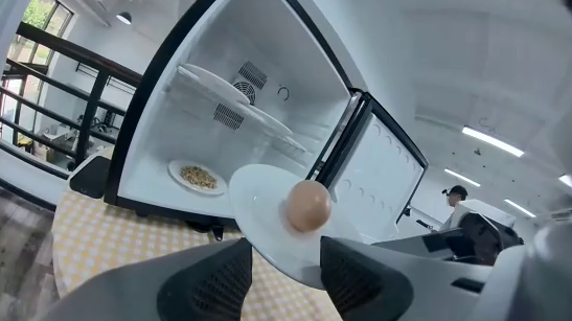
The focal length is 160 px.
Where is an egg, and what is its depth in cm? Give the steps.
Location: (309, 204)
Endpoints: (307, 180), (307, 232)
Size in pixels = 232 - 180 = 52 px
Physical size: about 4.2 cm
Depth = focal length * physical size / size in pixels = 160 * 4.2 / 52 = 12.9 cm
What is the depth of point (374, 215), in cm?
46.8
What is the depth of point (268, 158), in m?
0.530
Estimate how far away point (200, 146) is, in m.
0.415
